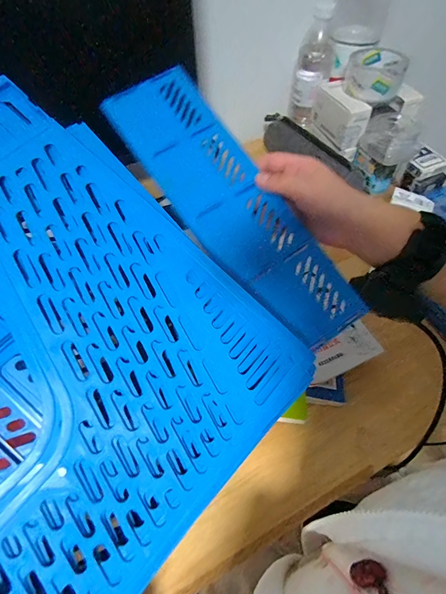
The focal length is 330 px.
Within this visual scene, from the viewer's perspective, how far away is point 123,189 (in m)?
0.237

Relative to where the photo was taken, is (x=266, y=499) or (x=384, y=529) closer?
(x=384, y=529)

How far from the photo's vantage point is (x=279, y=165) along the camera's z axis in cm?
32.1

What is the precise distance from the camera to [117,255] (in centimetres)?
22.6

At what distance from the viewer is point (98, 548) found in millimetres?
195

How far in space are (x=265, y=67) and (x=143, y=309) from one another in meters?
0.807

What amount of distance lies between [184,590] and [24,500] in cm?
19.9

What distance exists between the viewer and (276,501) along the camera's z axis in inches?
13.47

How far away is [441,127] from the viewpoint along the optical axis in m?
1.301

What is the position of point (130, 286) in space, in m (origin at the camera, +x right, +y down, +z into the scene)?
(-0.062, -0.007, 0.224)

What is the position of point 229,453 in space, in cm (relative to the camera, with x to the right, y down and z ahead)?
(0.5, 10.4, 22.0)

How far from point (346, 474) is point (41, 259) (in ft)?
1.168

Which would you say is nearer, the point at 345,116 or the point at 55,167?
the point at 55,167

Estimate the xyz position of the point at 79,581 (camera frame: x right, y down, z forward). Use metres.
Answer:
(-0.083, 0.163, 0.190)

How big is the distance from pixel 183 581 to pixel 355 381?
0.878 feet

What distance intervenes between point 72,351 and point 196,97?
0.288m

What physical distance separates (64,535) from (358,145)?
608mm

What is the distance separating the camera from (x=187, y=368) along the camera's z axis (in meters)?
0.224

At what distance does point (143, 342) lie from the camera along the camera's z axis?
21.9 cm

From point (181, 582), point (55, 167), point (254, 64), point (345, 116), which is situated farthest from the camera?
point (254, 64)

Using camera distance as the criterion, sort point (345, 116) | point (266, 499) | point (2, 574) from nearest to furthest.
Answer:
point (2, 574) < point (266, 499) < point (345, 116)

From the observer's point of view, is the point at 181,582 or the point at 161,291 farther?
the point at 181,582

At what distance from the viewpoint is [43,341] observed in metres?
0.206
